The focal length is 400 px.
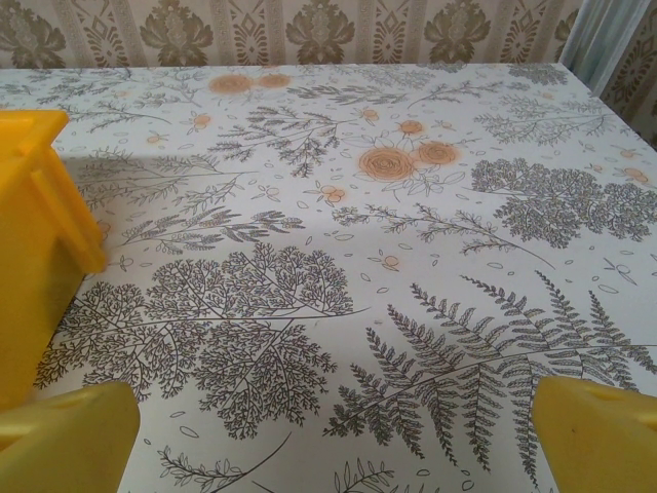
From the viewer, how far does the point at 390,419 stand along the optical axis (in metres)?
0.17

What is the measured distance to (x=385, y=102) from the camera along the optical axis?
1.159 feet

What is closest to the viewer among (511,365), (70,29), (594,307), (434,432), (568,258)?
(434,432)

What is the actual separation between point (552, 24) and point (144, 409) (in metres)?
0.49

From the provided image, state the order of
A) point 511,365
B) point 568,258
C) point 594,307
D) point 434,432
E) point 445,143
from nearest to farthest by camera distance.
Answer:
1. point 434,432
2. point 511,365
3. point 594,307
4. point 568,258
5. point 445,143

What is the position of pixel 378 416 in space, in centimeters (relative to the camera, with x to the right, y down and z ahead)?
(2.0, 7.2, 16.9)

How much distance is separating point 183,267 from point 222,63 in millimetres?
277

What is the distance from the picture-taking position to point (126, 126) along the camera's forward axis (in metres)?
0.32

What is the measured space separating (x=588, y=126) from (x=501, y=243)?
0.578ft

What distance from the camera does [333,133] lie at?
0.32m

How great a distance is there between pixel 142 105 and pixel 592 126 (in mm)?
382

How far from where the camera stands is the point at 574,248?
0.24m

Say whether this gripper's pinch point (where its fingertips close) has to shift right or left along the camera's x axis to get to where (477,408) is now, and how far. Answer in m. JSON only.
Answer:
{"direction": "right", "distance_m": 0.062}

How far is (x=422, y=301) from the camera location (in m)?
0.21

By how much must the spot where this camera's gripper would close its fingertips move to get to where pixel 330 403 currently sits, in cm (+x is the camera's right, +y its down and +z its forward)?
(-0.2, 3.2, 7.9)

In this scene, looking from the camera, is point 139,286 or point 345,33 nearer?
point 139,286

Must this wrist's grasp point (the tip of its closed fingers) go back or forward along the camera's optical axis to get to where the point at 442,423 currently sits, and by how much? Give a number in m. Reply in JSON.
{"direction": "forward", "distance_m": 0.074}

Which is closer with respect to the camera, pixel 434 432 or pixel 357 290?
pixel 434 432

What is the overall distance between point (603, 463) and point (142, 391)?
0.17 metres

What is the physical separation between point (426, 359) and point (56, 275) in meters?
0.18

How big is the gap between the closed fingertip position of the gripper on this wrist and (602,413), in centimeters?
5.3

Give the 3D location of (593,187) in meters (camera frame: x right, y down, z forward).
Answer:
(0.182, -0.041, 0.276)

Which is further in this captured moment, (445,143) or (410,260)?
(445,143)

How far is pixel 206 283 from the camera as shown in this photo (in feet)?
0.70

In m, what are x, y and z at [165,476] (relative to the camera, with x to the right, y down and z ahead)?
(-0.064, 0.088, 0.152)

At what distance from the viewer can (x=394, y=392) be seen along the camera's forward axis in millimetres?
176

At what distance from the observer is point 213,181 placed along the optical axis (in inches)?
10.81
